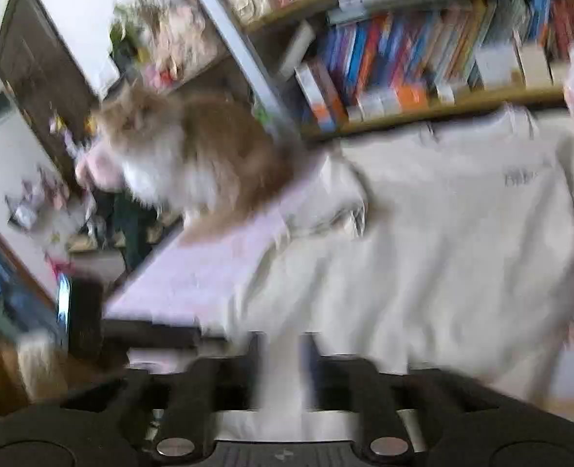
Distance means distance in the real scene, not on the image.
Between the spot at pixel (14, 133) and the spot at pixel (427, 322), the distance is 304.4 centimeters.
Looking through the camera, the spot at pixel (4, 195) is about 218.0 centimeters away.
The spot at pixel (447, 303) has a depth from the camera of 23.5 centimeters.
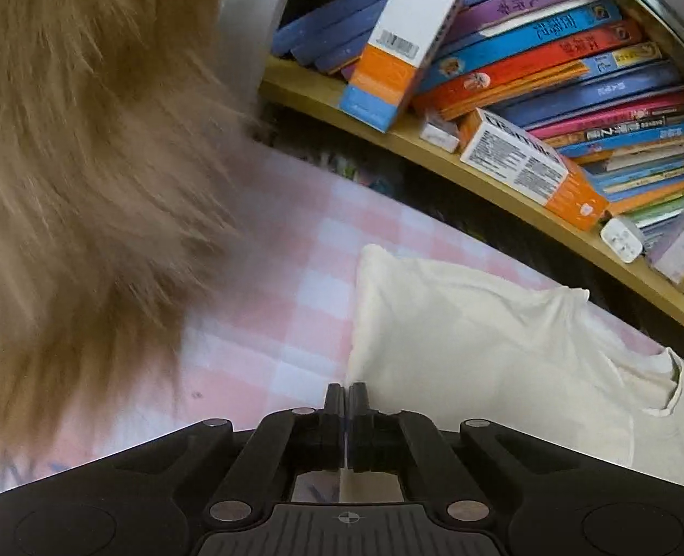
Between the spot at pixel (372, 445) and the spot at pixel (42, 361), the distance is 11.5 centimeters.
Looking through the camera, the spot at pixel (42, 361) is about 11.2 centimeters away.
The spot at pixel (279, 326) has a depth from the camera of 18.2 centimeters.
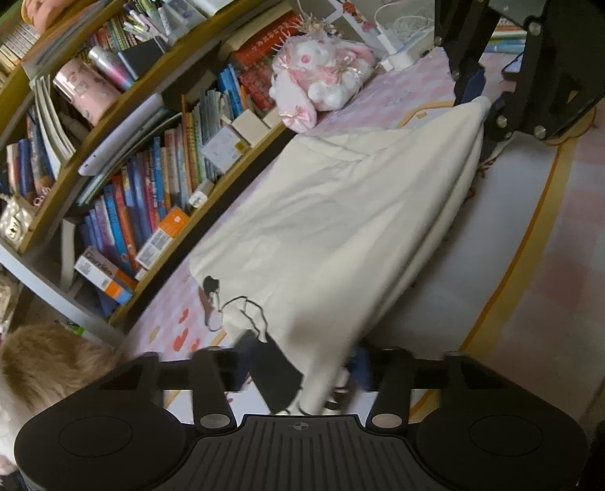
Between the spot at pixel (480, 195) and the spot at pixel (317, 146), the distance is 20.4 centimeters.
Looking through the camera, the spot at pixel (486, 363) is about 10.2 centimeters away.
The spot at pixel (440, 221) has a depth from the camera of 14.0 centimeters.
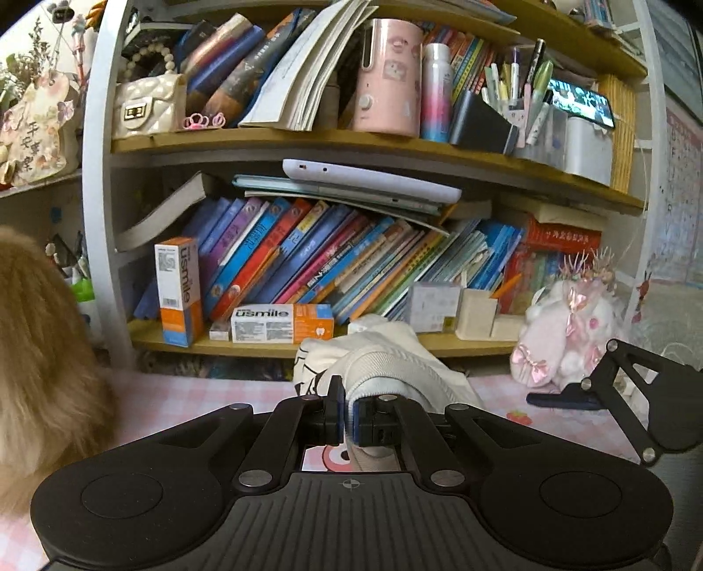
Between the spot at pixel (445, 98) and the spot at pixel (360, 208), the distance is 19.5 centimeters.
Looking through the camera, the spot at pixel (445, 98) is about 35.6 centimeters away.
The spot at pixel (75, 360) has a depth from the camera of 24.3 centimeters.
